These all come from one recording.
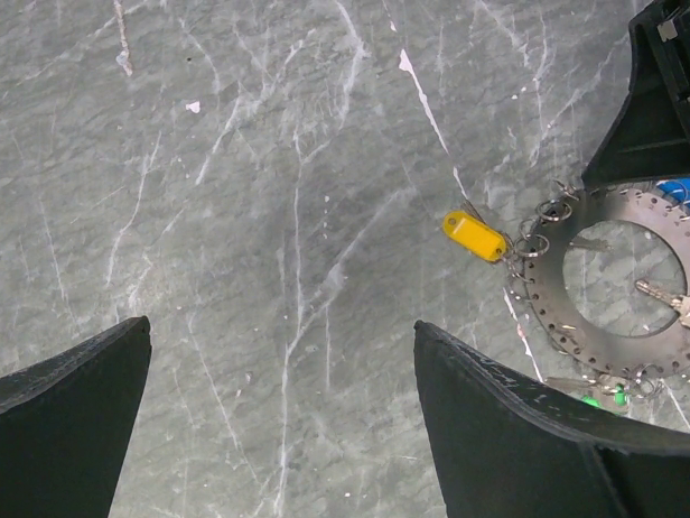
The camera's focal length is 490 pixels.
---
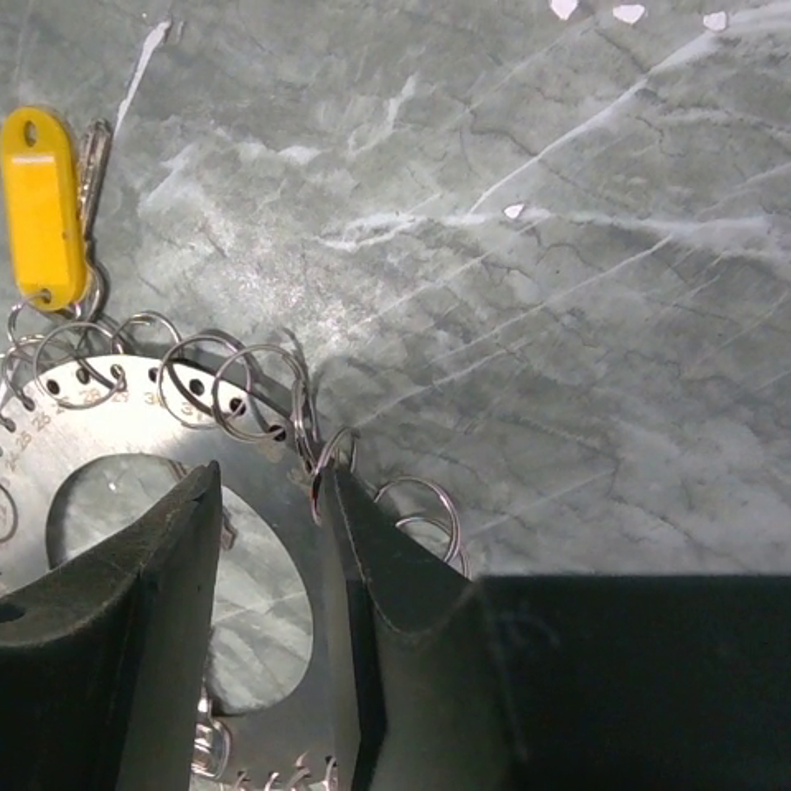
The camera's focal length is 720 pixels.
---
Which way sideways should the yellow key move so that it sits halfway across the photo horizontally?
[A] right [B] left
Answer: [A]
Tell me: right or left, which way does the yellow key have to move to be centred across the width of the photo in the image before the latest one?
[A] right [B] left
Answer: [B]
